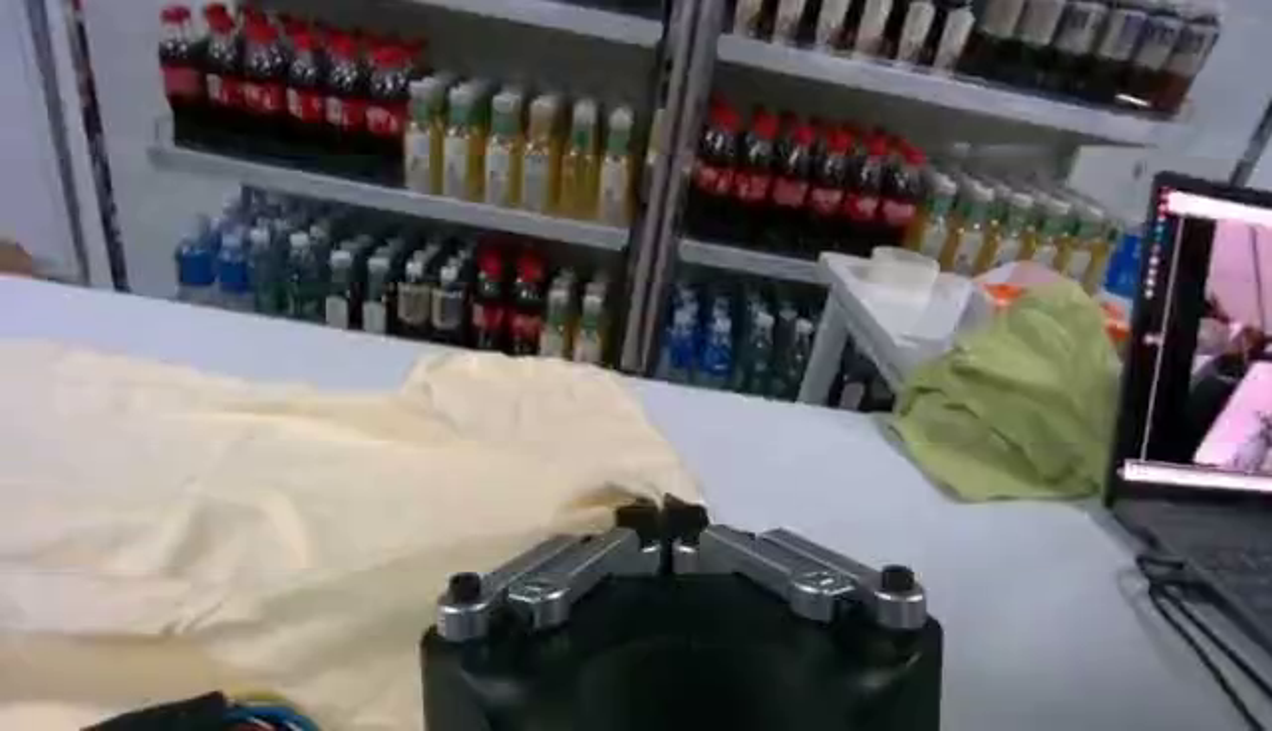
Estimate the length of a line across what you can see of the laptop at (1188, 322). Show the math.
Real span ≈ 28.1 cm
Endpoints: (1188, 177), (1188, 567)
Span in the image = 567 - 177 = 390 px
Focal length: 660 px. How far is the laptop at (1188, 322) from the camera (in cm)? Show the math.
Distance from the camera = focal length × real span / span in the image = 660 × 28.1 / 390 = 47.6 cm
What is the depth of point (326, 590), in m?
0.301
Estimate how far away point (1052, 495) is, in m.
0.499
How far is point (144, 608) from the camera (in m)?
0.276
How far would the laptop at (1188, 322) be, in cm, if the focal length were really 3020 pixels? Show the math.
Distance from the camera = focal length × real span / span in the image = 3020 × 28.1 / 390 = 217.6 cm
